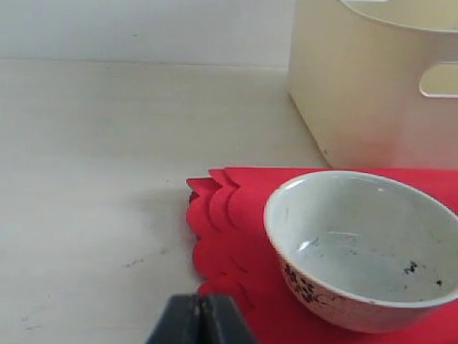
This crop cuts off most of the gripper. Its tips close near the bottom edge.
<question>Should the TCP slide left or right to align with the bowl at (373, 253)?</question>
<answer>Right.</answer>
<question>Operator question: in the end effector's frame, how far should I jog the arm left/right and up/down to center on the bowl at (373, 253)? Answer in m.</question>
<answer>Right by 0.117 m, down by 0.098 m.</answer>
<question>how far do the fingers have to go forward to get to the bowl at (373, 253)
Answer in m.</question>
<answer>Approximately 0.230 m.</answer>
